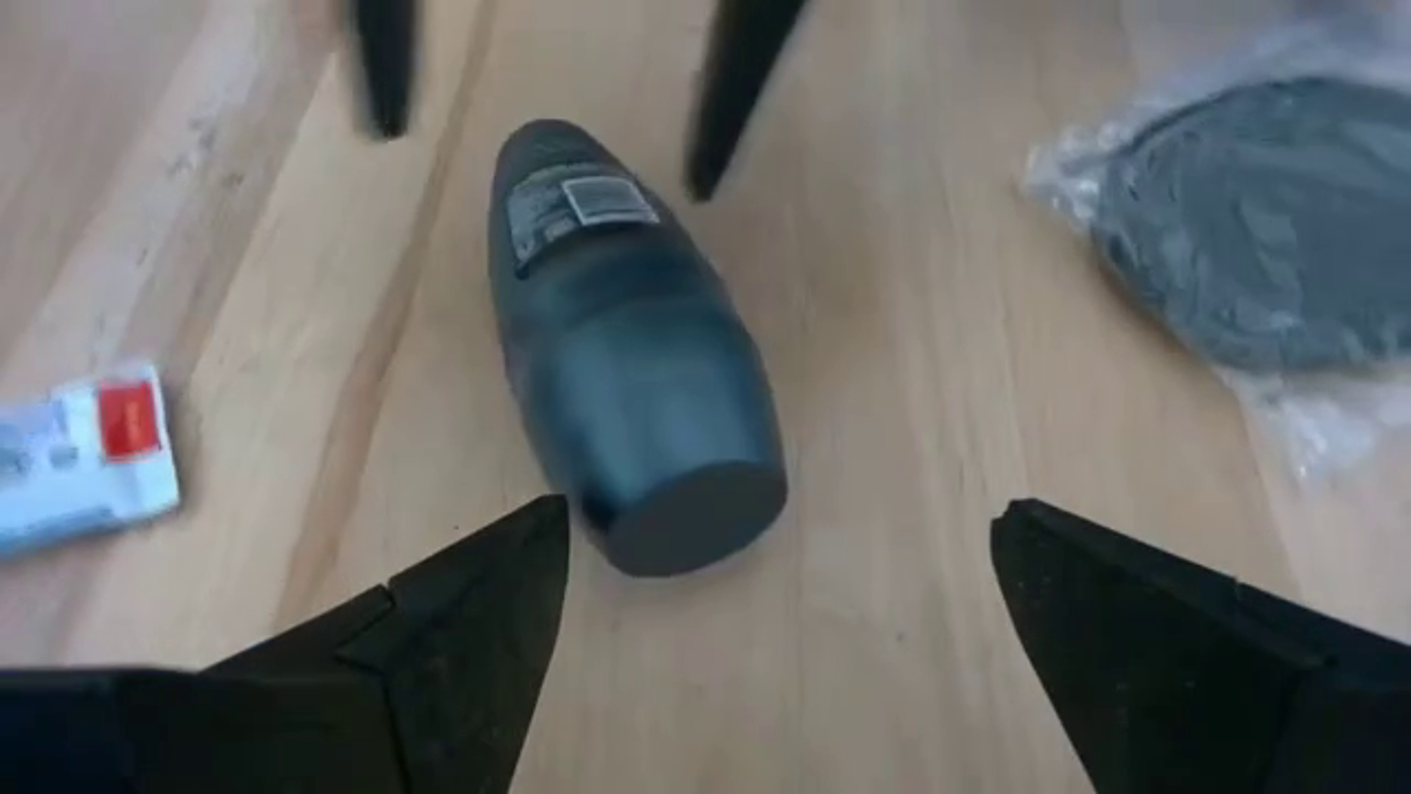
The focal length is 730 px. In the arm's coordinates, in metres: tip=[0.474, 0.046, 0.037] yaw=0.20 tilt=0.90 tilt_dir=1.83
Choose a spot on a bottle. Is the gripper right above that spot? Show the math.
Bottle: pixel (640, 420)
Where the gripper would land: (776, 581)
Error right in the picture ≈ -0.020 m
Error up in the picture ≈ 0.012 m
Picture right, in the arm's axes = (cos(yaw), sin(yaw)) = (cos(0.20), sin(0.20)) = (0.980, 0.199)
Picture up, in the arm's axes = (-sin(yaw), cos(yaw)) = (-0.199, 0.980)
Move = error right × picture right + error up × picture up = -0.020 × (0.980, 0.199) + 0.012 × (-0.199, 0.980) = (-0.022, 0.008) m
Goal = tip + move = (0.474, 0.046) + (-0.022, 0.008) = (0.452, 0.054) m
Length of the move = √((-0.022)² + 0.008²) = 0.023 m
Lined up (within 0.02 m)? 0.023 ≥ 0.02, so no
